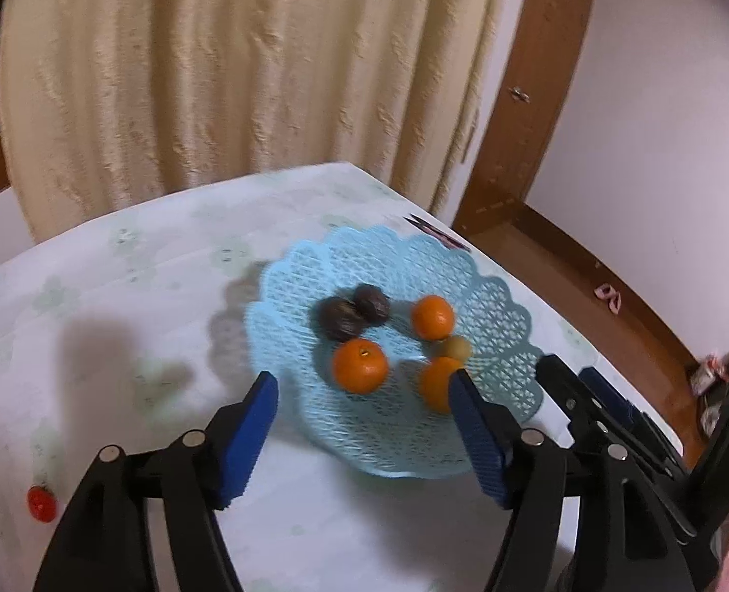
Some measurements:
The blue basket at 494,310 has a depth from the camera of 25.8 cm.
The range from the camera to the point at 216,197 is 36.4 cm.
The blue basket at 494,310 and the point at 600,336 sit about 188.2 cm from each other.
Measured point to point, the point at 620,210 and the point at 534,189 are 70.0 cm apart.
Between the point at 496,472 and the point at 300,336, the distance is 18.7 cm.
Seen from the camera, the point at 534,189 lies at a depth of 204.6 cm.
